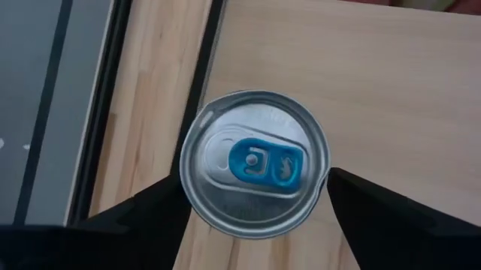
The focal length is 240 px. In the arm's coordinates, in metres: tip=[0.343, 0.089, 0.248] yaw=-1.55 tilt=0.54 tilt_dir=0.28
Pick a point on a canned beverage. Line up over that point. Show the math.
Canned beverage: pixel (256, 157)
Going straight down, the gripper lands at: (264, 179)
Offset right in the image ≈ -0.001 m
Offset up in the image ≈ 0.007 m
Image right, in the arm's axes = (cos(yaw), sin(yaw)) = (cos(-1.55), sin(-1.55)) = (0.021, -1.000)
Image up, in the arm's axes = (-sin(yaw), cos(yaw)) = (1.000, 0.021)
Move = offset right × image right + offset up × image up = -0.001 × (0.021, -1.000) + 0.007 × (1.000, 0.021) = (0.007, 0.001) m
New position = tip + move = (0.343, 0.089) + (0.007, 0.001) = (0.350, 0.090) m
Distance to move = √(0.007² + 0.001²) = 0.007 m
Lined up already (within 0.02 m)? 0.007 < 0.02, so yes
